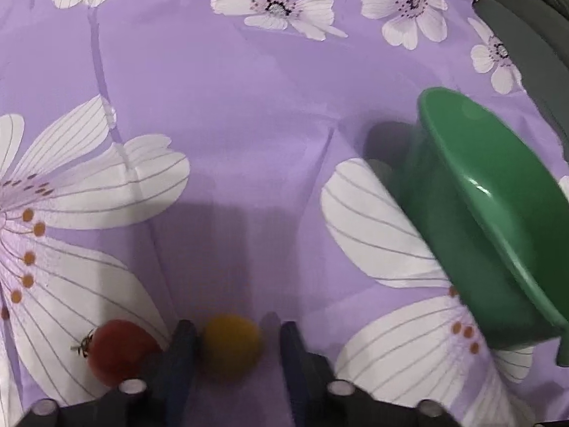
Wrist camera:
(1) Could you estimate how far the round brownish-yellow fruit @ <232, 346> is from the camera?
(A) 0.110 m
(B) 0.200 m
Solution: (A) 0.110 m
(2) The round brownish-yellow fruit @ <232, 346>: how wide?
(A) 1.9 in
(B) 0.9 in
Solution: (B) 0.9 in
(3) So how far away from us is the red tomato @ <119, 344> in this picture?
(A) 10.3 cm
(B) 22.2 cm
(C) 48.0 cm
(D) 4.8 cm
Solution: (A) 10.3 cm
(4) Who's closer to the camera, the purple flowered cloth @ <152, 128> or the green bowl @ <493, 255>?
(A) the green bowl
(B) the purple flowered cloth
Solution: (A) the green bowl
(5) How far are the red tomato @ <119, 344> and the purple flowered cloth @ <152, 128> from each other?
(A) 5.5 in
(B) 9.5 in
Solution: (A) 5.5 in
